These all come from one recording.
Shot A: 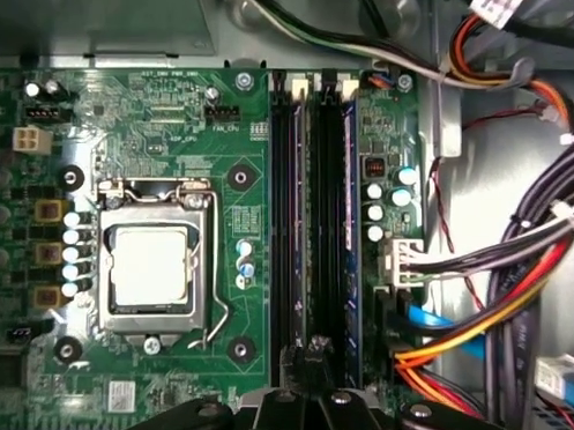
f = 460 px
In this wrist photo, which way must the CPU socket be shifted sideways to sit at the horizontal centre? right
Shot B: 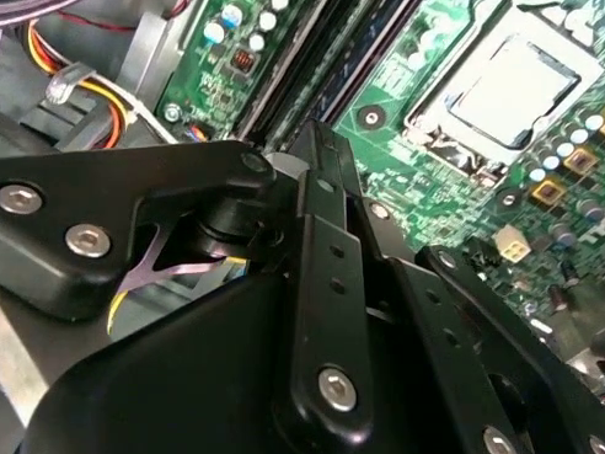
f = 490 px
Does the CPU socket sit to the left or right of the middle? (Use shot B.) right
